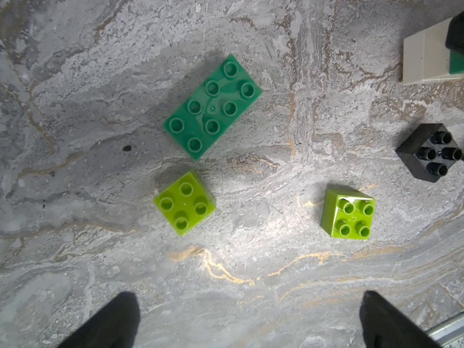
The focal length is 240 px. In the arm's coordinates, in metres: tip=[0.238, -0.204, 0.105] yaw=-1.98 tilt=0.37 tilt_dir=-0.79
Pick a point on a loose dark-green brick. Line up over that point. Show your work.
Loose dark-green brick: at (212, 108)
Where the gripper would land: (233, 226)
Offset right in the picture ≈ -0.013 m
Offset up in the picture ≈ 0.081 m
Picture right, in the arm's axes = (cos(yaw), sin(yaw)) = (cos(-1.98), sin(-1.98)) = (-0.398, -0.917)
Picture up, in the arm's axes = (-sin(yaw), cos(yaw)) = (0.917, -0.398)
Move = offset right × picture right + offset up × picture up = -0.013 × (-0.398, -0.917) + 0.081 × (0.917, -0.398) = (0.079, -0.020) m
New position = tip + move = (0.238, -0.204) + (0.079, -0.020) = (0.317, -0.224) m
Distance to move = √(0.079² + (-0.020)²) = 0.081 m
Lined up before moving (within 0.02 m)? 0.081 ≥ 0.02, so no
